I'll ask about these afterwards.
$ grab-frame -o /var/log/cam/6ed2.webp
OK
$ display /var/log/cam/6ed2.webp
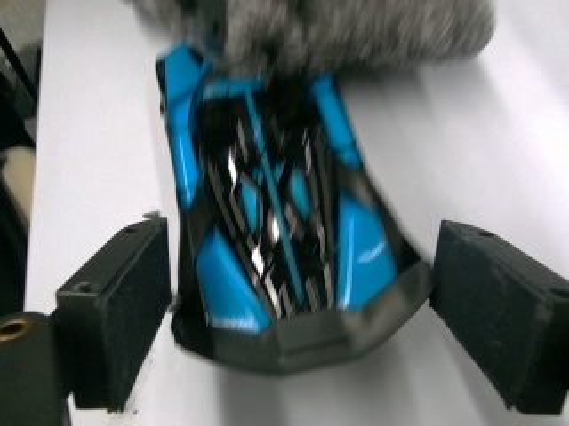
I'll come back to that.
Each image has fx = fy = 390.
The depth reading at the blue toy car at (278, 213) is 4.0 inches.
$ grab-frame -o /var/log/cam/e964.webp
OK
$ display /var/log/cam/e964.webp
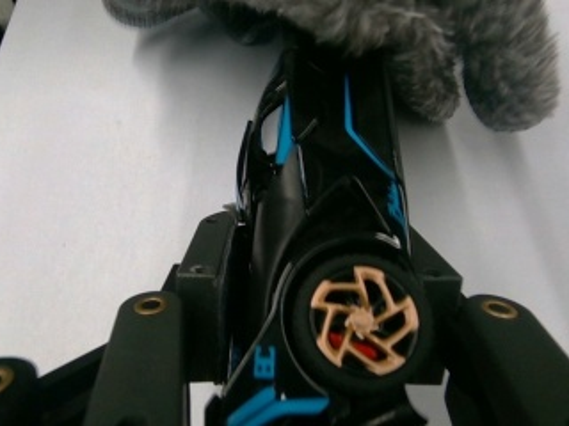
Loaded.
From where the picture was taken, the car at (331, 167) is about 3.2 inches away.
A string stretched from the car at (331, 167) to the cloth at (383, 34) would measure 1.5 inches.
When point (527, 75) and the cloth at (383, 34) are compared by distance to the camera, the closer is the cloth at (383, 34).
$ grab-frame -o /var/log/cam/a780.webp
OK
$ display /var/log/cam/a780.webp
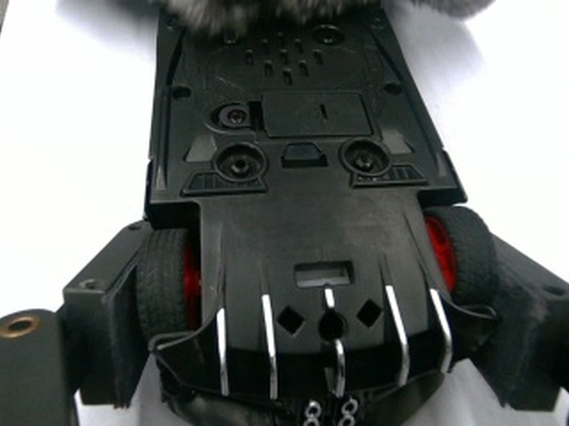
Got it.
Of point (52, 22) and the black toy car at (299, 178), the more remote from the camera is point (52, 22).
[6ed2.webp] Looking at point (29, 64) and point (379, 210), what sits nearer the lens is point (379, 210).
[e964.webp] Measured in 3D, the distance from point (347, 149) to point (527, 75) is 2.9 inches.
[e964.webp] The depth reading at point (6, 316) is 4.9 inches.
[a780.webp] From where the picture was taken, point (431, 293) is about 2.5 inches away.
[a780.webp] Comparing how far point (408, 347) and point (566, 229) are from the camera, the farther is point (566, 229).
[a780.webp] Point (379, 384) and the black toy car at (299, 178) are 1.5 inches apart.
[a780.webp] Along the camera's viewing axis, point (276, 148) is 3.1 inches out.
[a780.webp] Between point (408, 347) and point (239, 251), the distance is 1.2 inches.
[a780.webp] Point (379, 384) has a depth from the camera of 2.4 inches.
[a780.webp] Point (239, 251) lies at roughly 2.6 inches from the camera.
